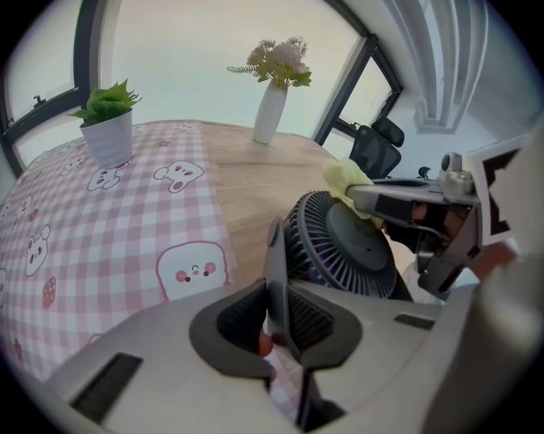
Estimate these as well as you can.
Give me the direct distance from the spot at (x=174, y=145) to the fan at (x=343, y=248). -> 39.4 cm
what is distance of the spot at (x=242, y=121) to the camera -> 80.6 cm
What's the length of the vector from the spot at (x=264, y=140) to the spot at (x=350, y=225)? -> 38.5 cm
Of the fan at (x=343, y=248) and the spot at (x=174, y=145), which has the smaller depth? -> the fan at (x=343, y=248)
